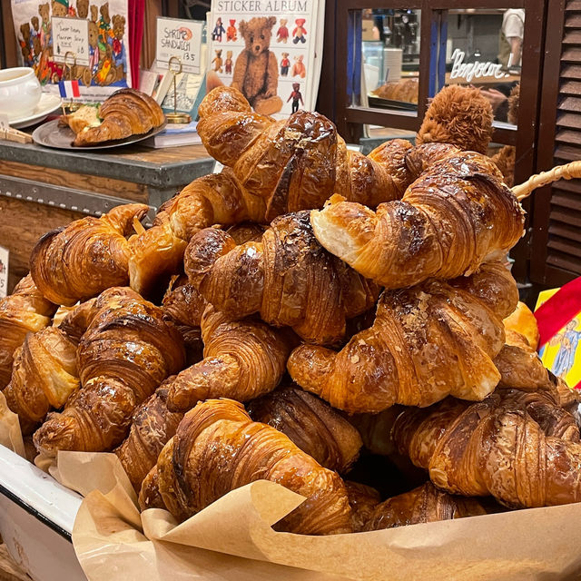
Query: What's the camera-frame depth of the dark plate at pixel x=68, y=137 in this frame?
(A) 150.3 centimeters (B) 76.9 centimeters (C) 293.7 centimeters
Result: (A)
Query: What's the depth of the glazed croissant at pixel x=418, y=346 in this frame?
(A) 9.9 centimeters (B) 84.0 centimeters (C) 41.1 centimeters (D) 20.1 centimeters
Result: (B)
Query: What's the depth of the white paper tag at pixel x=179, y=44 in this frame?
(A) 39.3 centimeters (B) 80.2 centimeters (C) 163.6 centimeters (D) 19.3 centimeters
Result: (C)
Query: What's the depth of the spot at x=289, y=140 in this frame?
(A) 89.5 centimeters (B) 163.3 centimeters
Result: (A)
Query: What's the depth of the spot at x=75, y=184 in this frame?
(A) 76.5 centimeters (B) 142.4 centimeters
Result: (B)
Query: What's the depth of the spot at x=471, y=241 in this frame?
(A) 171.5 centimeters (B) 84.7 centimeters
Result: (B)
